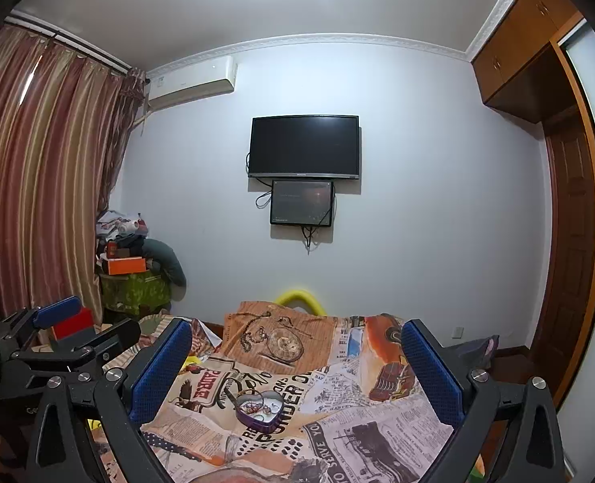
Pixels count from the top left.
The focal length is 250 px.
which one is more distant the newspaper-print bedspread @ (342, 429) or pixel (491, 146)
Pixel (491, 146), it's more distant.
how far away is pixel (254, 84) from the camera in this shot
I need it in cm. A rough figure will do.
Pixel (254, 84) sits about 165 centimeters away.
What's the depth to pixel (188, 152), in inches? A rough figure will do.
It's roughly 70 inches from the lens.
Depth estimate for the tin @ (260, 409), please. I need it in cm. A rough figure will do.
That's 41 centimeters.
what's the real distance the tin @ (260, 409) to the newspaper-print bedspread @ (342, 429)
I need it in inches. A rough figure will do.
That's roughly 7 inches.
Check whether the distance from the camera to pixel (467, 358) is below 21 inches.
no
